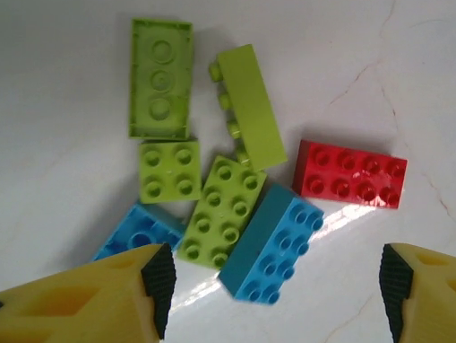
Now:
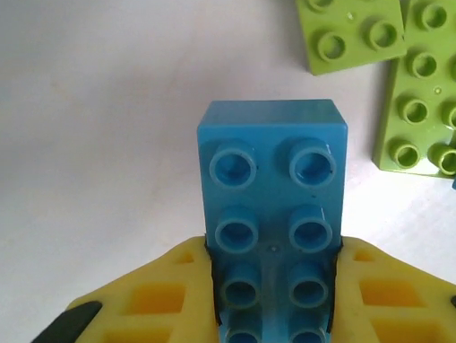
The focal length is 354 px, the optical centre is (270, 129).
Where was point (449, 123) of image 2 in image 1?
[223, 237]
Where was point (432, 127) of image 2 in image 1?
[213, 237]
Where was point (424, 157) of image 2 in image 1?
[204, 255]
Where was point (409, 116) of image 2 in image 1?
[200, 228]
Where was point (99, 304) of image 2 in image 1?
on the gripper
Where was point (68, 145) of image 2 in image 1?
out of view
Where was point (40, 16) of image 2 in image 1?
out of view
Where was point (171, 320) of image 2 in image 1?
on the gripper
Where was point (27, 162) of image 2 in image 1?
out of view
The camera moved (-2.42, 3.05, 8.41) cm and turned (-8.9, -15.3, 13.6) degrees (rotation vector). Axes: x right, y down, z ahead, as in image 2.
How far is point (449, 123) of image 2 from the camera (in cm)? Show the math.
Same point in image 1: (223, 237)
Lens distortion: small
With the camera's turn undone = (223, 237) rotated by (8.9, 15.3, -13.6) degrees = (337, 177)
Shift in x = 337 - 449 = -112 px
Pixels from centre = 337 - 270 = 67 px
Depth = (focal length * move right - pixels from centre * move ahead) / shift = (354 * (-2.42) - 67 * 8.41) / (-112) = (-856.68 - 563.47) / (-112) = -1420.15 / (-112) = 12.7 cm
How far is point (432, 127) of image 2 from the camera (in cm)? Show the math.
Same point in image 1: (213, 237)
Lens distortion: small
With the camera's turn undone = (213, 237) rotated by (8.9, 15.3, -13.6) degrees = (328, 178)
Shift in x = 328 - 432 = -104 px
Pixels from centre = 328 - 270 = 58 px
Depth = (focal length * move right - pixels from centre * move ahead) / shift = (354 * (-2.42) - 58 * 8.41) / (-104) = (-856.68 - 487.78) / (-104) = -1344.46 / (-104) = 12.9 cm
